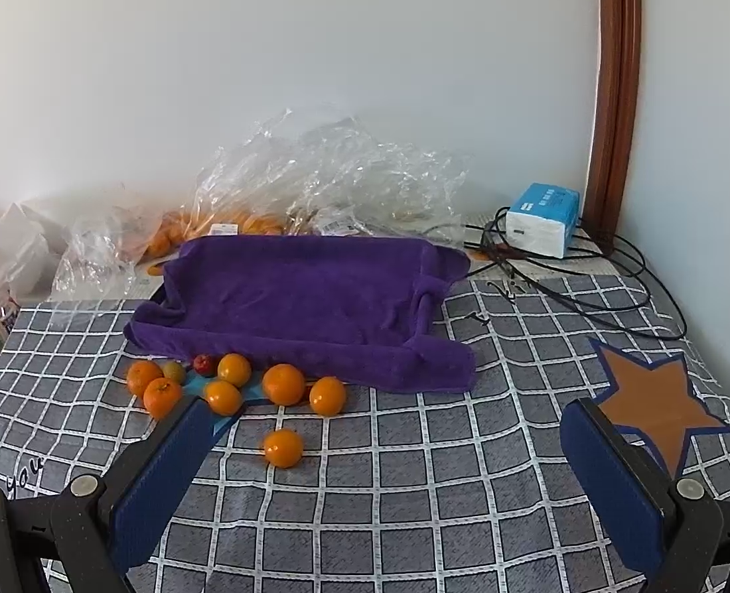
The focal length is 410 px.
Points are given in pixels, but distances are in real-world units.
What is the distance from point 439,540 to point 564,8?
72.3cm

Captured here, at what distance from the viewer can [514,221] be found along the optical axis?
543 mm

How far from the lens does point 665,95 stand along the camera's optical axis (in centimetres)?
42.1

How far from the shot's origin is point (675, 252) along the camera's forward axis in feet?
1.53

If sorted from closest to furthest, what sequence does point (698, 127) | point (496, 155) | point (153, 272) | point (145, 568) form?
point (145, 568) < point (698, 127) < point (153, 272) < point (496, 155)

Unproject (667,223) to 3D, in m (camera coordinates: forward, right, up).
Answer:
(0.478, 0.445, 0.104)

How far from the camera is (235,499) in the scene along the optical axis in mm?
287

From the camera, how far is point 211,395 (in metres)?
0.35

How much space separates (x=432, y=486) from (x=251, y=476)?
0.14m

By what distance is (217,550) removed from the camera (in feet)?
0.82

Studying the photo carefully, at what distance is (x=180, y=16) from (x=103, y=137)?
0.866 ft

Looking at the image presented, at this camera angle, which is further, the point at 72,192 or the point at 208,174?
the point at 72,192

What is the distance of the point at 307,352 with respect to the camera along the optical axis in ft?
1.25

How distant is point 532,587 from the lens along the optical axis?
0.21 metres

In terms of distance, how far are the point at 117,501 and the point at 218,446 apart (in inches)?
11.56

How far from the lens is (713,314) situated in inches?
15.07

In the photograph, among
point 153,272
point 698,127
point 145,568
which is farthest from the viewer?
point 153,272

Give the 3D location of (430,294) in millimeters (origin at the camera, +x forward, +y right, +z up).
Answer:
(428, 69, 2)

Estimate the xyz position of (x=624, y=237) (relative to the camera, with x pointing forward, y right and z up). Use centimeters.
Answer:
(61.1, 45.4, 10.0)

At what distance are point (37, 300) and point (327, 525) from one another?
0.73 metres

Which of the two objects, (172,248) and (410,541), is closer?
(410,541)

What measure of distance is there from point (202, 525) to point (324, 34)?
2.073 ft

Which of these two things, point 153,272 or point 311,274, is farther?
point 153,272
